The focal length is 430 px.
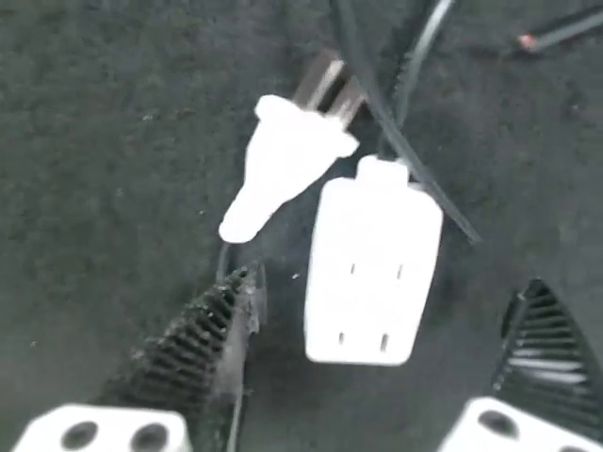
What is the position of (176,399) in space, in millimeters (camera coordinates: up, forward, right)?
(-34, 82, -23)

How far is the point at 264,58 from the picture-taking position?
0.337 ft

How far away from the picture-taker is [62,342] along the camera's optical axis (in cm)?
13.1

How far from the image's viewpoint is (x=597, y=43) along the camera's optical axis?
4.39 inches

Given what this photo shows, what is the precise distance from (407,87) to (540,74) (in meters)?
0.04

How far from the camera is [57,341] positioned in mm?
131

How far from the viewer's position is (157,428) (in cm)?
7.2

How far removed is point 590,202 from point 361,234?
3.12 inches

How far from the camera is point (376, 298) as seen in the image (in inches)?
4.44

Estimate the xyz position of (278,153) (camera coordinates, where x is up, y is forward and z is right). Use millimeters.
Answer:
(16, 103, -4)

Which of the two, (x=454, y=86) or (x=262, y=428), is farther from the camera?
(x=262, y=428)

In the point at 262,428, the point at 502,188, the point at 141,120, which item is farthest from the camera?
the point at 262,428

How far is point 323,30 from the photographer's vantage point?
0.10 m

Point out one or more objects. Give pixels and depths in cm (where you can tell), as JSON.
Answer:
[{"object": "white socket", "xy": [372, 268], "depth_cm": 11.0}, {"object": "black desk", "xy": [105, 113], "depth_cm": 10.4}, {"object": "black cord", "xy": [424, 176]}, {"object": "white plug", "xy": [284, 160], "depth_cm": 10.4}]

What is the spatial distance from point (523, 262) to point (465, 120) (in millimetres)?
55

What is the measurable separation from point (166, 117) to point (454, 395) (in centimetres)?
14.4

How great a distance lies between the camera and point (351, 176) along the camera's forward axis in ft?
0.39

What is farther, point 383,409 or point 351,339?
point 383,409
